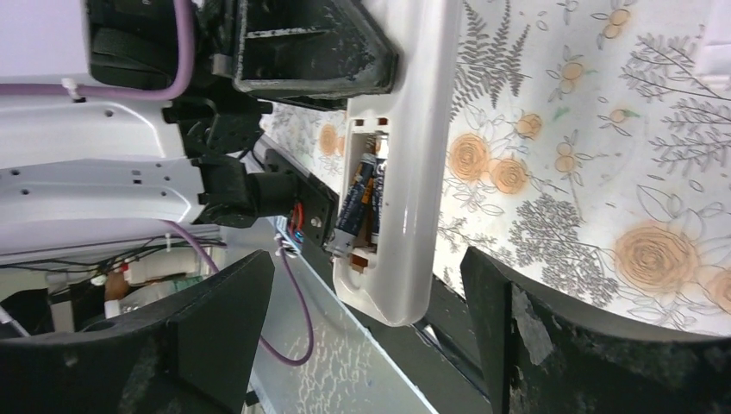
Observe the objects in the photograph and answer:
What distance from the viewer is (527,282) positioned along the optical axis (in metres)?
0.104

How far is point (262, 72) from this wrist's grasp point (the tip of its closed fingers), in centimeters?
9.7

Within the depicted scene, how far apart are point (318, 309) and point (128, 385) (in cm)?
47.8

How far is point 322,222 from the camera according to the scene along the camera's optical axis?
48.4cm

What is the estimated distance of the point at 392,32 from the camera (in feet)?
0.430

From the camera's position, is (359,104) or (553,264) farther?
(553,264)

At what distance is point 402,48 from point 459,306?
257mm

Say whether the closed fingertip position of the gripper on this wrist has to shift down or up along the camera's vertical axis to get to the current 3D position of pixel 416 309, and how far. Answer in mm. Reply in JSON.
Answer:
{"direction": "down", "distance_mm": 18}

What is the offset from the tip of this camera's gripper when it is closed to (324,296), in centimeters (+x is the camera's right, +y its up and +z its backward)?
(-6.0, -9.8, -36.1)

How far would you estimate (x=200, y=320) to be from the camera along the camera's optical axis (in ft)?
0.281

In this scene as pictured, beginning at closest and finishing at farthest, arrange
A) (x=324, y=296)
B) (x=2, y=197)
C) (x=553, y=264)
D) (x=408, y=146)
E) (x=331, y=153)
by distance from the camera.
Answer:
(x=408, y=146) < (x=553, y=264) < (x=2, y=197) < (x=331, y=153) < (x=324, y=296)

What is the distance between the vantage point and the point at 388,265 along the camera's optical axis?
138 mm

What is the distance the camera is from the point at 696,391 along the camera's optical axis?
0.153 feet

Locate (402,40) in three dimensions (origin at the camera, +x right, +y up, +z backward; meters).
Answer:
(0.011, 0.059, -0.129)

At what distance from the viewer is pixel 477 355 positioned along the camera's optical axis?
1.047ft

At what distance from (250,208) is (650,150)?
40.8 cm

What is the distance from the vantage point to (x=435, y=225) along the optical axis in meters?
0.138

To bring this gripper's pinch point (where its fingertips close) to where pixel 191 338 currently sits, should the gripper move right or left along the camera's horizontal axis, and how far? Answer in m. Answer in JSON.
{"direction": "left", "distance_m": 0.038}

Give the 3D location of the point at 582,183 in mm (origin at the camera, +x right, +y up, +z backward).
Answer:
(141, 19, -246)

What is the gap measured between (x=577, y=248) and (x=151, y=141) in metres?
0.322

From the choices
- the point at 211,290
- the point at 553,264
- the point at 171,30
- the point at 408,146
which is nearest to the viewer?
the point at 211,290

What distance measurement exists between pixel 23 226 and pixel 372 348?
624 mm

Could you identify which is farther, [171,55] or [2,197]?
[2,197]

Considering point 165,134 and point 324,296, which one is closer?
point 165,134

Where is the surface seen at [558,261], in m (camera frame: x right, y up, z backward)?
(0.134, -0.036, -0.263)

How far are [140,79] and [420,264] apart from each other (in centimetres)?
22.3

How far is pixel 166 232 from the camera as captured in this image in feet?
2.572
